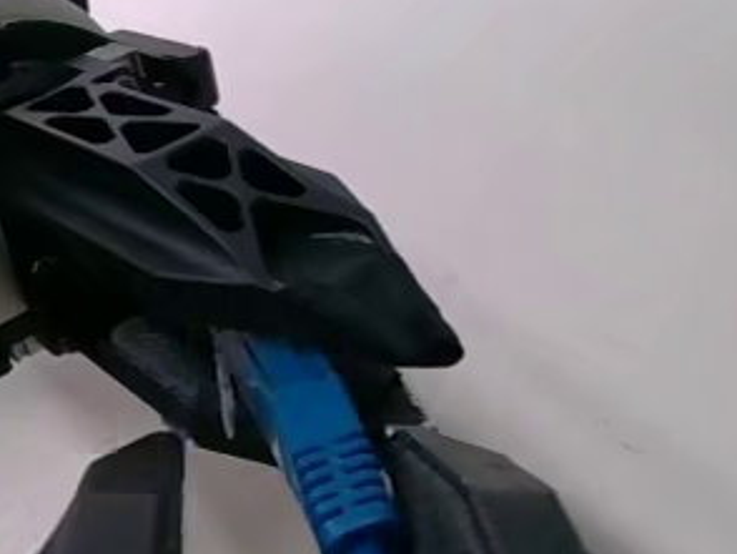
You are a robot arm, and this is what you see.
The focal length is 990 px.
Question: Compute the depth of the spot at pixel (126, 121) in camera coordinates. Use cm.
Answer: 13.5

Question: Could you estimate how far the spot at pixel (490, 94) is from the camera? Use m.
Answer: 0.302

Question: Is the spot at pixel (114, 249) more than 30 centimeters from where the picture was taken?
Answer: no

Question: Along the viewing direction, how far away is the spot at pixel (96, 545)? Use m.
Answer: 0.071

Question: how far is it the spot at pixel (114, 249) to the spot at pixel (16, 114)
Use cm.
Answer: 3.2

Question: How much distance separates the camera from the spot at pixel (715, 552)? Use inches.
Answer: 7.3

